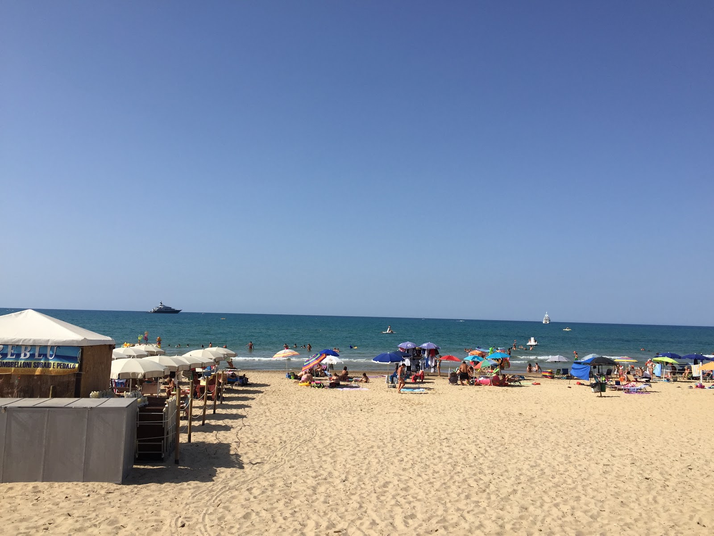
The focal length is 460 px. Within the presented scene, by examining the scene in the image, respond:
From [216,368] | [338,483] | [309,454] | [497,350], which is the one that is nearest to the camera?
[338,483]

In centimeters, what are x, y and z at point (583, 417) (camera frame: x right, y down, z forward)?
(733, 484, 1497)

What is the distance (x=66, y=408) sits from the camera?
7602 mm

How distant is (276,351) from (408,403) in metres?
33.1

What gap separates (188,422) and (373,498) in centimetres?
702

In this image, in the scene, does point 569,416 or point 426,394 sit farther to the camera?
point 426,394

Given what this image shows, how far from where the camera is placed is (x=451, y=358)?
26.2m

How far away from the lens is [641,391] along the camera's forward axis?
21.7 metres

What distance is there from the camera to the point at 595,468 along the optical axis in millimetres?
9602

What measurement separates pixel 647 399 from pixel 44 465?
20.7 m

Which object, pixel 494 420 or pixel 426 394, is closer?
pixel 494 420

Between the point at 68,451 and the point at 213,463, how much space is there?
2.65 metres

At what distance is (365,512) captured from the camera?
723cm

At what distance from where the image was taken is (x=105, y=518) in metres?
6.54

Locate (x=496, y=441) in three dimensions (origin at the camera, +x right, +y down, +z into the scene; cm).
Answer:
(349, 433, 1154)

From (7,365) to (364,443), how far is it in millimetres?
7802

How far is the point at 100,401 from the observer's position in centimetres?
834

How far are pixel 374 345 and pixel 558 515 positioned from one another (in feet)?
172

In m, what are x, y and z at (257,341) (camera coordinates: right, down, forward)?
(-13.96, 10.21, 64.81)

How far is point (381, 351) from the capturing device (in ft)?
164

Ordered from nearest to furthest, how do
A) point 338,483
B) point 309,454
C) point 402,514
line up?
point 402,514 < point 338,483 < point 309,454

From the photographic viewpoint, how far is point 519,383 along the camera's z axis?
24688mm

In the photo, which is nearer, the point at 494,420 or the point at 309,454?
the point at 309,454
